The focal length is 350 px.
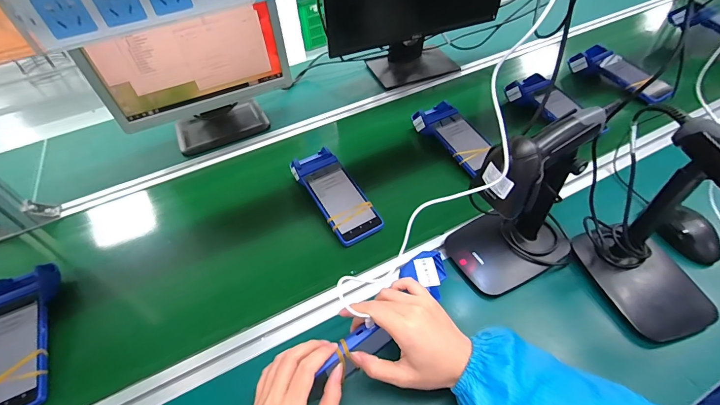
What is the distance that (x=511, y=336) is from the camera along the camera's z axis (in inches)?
15.64

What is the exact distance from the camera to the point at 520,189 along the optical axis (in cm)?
38.3

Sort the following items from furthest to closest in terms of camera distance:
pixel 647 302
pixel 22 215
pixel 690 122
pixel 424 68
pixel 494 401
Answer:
1. pixel 424 68
2. pixel 22 215
3. pixel 647 302
4. pixel 690 122
5. pixel 494 401

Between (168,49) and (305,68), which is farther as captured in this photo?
(305,68)

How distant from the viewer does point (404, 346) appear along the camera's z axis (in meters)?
0.366

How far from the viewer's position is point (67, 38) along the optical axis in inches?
12.01

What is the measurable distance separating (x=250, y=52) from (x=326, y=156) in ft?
0.946

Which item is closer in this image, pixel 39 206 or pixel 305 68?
pixel 39 206

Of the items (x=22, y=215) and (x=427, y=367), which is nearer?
(x=427, y=367)

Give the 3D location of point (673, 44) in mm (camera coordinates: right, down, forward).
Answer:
(887, -447, 1000)

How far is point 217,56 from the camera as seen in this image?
2.365 ft

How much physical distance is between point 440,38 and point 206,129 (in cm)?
66.9

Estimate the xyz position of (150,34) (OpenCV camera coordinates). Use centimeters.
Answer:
(-38.6, -30.9, 64.1)

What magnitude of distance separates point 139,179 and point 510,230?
0.738m

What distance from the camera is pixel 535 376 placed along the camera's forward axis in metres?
0.371

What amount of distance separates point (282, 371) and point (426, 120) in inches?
22.33

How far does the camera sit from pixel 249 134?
2.684 feet

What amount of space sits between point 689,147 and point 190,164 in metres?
0.823

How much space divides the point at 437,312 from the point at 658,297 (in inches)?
12.51

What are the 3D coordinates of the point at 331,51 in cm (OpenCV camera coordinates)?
(-7.0, -36.9, 85.8)

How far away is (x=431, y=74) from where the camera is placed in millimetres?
930

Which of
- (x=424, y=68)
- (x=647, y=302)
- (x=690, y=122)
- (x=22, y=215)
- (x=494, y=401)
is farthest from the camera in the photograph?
(x=424, y=68)

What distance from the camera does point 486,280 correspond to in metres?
0.516
